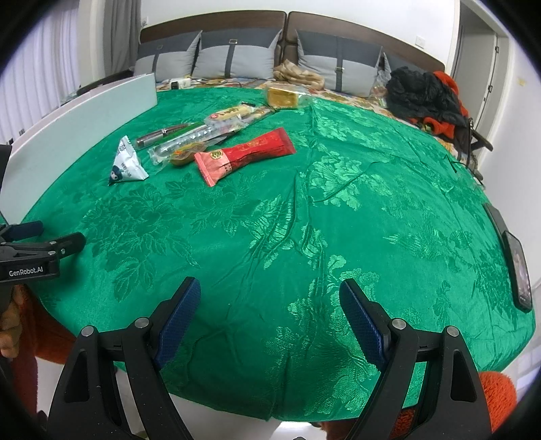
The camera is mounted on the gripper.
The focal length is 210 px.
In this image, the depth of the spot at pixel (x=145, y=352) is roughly five centimetres.
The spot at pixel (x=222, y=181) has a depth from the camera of twenty-two centimetres.
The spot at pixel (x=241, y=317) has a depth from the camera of twelve centimetres.
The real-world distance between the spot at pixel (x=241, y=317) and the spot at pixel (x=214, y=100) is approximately fifty-two centimetres.
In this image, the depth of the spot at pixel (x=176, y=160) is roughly twenty-one centimetres.
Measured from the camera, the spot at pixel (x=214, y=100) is forty-six centimetres away.
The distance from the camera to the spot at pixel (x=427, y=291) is fourteen centimetres.
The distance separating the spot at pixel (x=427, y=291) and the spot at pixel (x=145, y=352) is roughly twenty-one centimetres.
